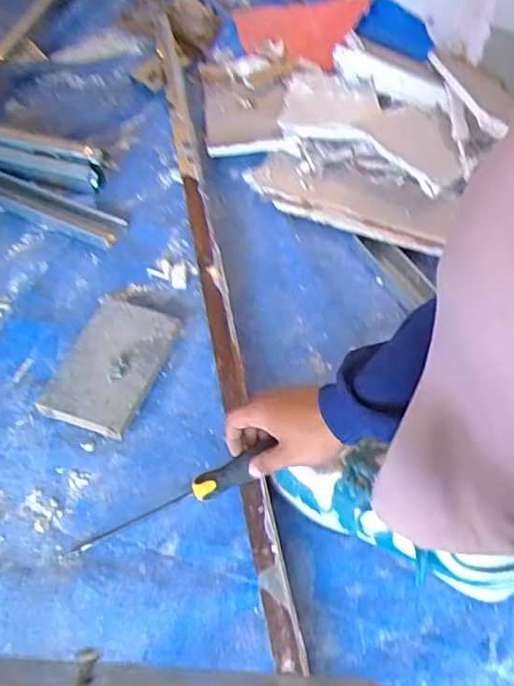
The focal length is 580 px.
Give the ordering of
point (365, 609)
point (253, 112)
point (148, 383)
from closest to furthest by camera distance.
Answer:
point (365, 609), point (148, 383), point (253, 112)

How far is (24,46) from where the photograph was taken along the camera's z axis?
937mm

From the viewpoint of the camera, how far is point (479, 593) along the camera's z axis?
59.0cm

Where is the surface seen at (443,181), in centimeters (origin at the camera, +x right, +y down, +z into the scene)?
(26.4, -22.8, 84.9)

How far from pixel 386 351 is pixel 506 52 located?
0.89 meters

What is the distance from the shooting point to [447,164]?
85.9 cm

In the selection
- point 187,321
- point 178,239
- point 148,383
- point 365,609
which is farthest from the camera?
point 178,239

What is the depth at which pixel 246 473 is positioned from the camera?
1.933 ft

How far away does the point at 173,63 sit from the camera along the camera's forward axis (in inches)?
39.02

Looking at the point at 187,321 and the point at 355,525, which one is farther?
the point at 187,321

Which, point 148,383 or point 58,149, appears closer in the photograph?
point 148,383

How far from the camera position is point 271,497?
0.62m

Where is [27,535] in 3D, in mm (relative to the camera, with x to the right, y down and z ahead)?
(-235, 197, 582)

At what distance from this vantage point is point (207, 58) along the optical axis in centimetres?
104.1

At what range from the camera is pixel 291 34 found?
3.617ft

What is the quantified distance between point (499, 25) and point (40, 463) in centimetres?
108.2

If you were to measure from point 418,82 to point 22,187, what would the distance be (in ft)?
2.13

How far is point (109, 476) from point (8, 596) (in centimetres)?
14.9

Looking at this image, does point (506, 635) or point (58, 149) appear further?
point (58, 149)

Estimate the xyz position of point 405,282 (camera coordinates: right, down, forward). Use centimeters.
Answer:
(20.5, -8.3, 82.5)

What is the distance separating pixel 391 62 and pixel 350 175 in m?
0.23

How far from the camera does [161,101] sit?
3.171 feet

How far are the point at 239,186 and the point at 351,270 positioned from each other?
8.77 inches
